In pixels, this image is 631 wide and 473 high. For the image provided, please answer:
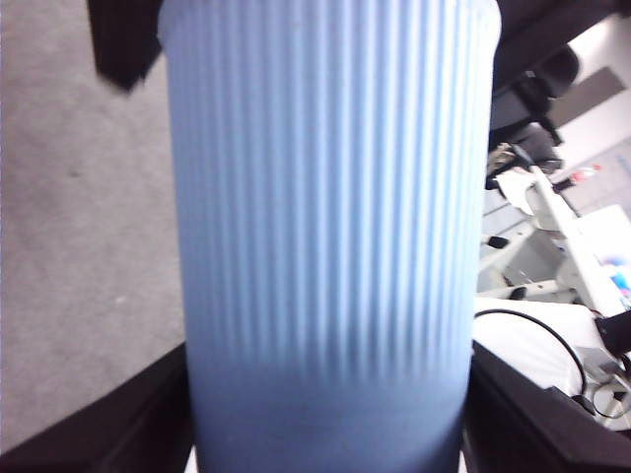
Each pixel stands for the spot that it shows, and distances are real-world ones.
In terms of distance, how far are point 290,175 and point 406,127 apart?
0.76 inches

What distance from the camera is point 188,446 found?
0.105m

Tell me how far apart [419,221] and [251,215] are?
2.7 cm

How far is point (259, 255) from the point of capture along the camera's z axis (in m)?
0.071

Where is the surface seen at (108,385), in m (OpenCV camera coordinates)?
(-0.130, 0.089, 0.267)

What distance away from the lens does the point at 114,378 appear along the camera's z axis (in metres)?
0.271

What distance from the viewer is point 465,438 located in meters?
0.105

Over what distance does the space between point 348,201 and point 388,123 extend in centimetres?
1.3

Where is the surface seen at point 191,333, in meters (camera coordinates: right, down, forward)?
(-0.026, 0.019, 0.085)

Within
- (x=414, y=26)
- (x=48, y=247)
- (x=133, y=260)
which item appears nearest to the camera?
(x=414, y=26)

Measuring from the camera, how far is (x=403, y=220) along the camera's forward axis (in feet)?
0.235

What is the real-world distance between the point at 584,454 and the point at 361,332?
0.040m

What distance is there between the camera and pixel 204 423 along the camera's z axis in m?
0.087

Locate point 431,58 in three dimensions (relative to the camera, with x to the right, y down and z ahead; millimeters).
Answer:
(16, -27, 68)

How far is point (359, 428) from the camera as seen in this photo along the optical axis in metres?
0.077

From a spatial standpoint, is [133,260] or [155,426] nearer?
[155,426]

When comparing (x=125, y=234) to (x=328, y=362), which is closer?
(x=328, y=362)

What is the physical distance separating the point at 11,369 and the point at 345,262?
0.798 feet

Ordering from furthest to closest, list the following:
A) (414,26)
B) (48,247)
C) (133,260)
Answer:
(133,260)
(48,247)
(414,26)

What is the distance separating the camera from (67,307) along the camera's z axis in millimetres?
271

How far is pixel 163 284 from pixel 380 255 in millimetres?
288

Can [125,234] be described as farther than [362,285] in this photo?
Yes

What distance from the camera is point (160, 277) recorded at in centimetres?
32.9
